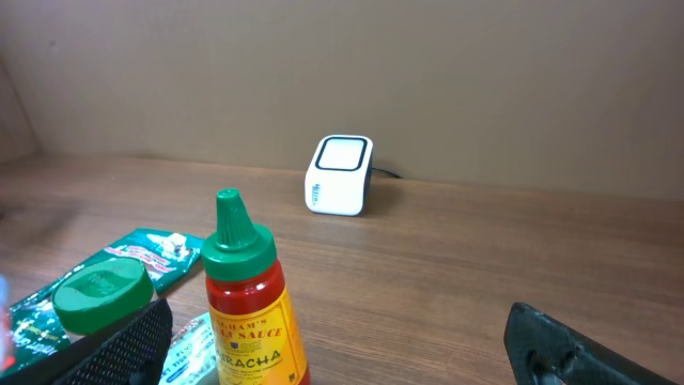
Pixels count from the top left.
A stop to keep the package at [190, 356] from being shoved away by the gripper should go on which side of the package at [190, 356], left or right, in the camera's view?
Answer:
left
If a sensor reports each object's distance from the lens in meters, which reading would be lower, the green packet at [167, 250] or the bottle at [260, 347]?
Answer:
the bottle
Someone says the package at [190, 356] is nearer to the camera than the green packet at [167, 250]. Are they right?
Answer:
yes
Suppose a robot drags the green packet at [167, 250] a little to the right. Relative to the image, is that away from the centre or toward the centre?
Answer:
toward the centre
